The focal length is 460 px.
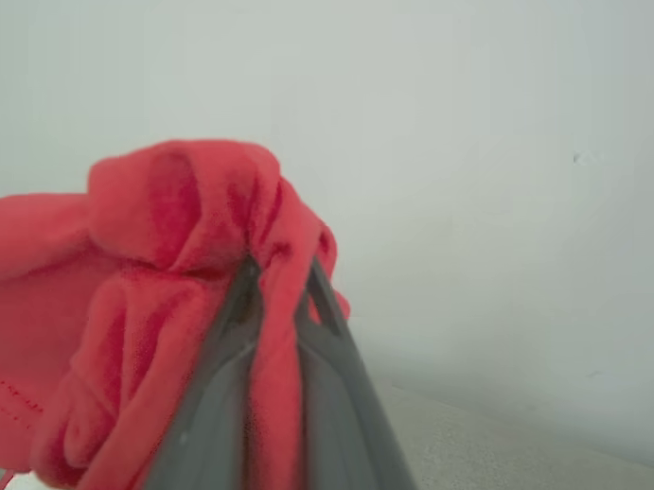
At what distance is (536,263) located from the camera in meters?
0.539

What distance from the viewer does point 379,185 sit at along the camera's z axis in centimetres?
50.2

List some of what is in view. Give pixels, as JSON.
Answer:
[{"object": "red garment", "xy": [44, 319]}]

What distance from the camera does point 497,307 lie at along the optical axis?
1.872 ft

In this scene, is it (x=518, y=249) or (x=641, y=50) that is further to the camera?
(x=518, y=249)

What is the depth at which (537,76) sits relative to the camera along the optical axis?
445 millimetres

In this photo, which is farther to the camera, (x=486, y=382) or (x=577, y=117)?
(x=486, y=382)

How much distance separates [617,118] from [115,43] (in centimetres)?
48.8

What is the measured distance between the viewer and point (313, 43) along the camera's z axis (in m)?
0.436

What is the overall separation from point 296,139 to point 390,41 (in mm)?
127

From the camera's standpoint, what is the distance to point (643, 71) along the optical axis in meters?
0.440

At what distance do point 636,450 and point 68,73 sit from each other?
34.48 inches

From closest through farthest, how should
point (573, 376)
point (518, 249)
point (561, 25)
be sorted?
point (561, 25), point (518, 249), point (573, 376)

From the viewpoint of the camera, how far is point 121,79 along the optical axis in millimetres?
454

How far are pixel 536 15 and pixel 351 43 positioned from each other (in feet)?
0.524

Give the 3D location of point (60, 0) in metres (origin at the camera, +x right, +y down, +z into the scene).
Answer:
(-0.258, -0.239, 0.418)

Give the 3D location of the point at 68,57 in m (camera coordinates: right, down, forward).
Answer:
(-0.264, -0.194, 0.443)

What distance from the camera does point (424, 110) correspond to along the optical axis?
1.517ft
